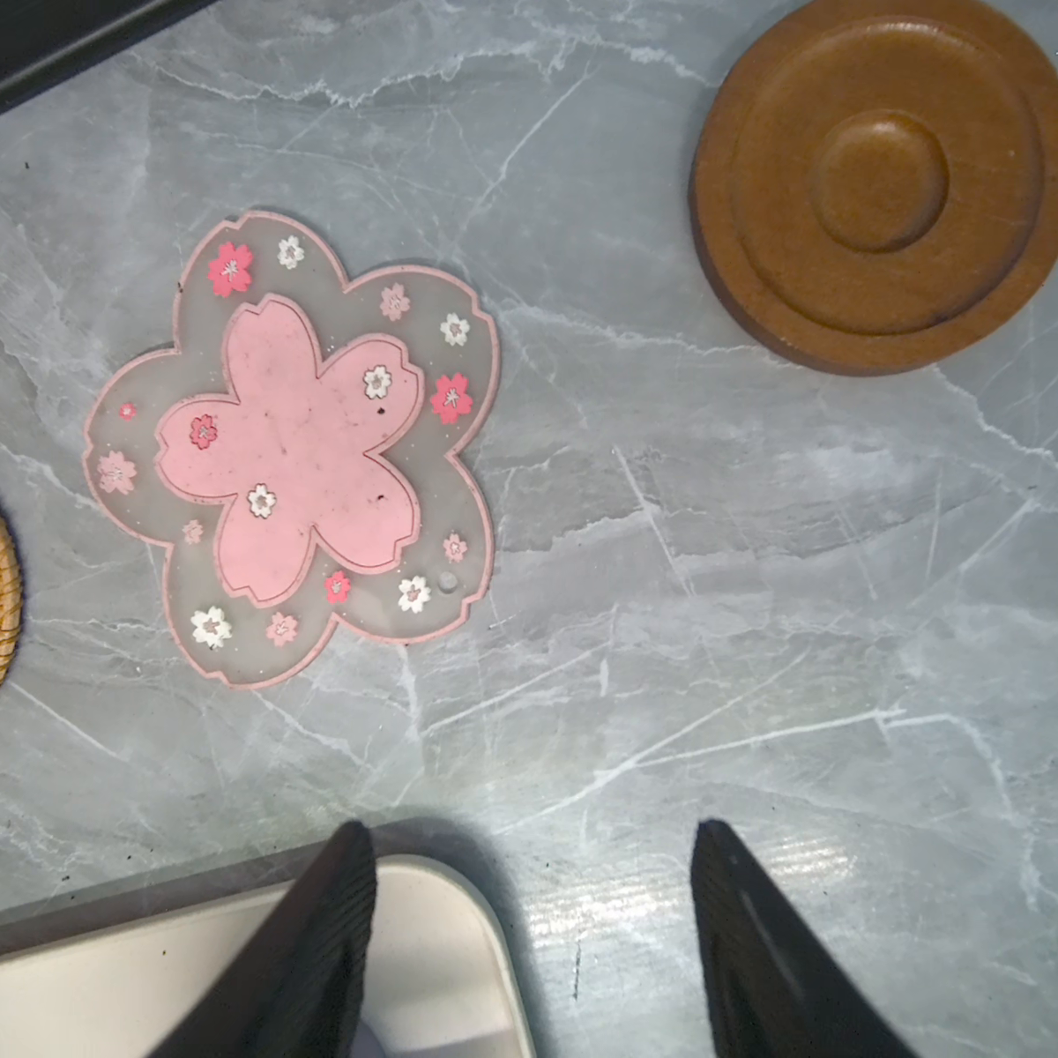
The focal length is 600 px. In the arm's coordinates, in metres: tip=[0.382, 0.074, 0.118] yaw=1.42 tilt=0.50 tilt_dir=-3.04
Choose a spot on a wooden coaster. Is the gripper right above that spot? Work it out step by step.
Wooden coaster: at (890, 145)
Where the gripper would land: (567, 679)
Gap right in the image ≈ 0.100 m
Gap up in the image ≈ 0.158 m
Image right, in the arm's axes = (cos(yaw), sin(yaw)) = (cos(1.42), sin(1.42)) = (0.150, 0.989)
Image up, in the arm's axes = (-sin(yaw), cos(yaw)) = (-0.989, 0.150)
Move = gap right × image right + gap up × image up = 0.100 × (0.150, 0.989) + 0.158 × (-0.989, 0.150) = (-0.141, 0.123) m
Goal = tip + move = (0.382, 0.074) + (-0.141, 0.123) = (0.241, 0.197) m
Length of the move = √((-0.141)² + 0.123²) = 0.187 m
Lined up (within 0.02 m)? 0.187 ≥ 0.02, so no
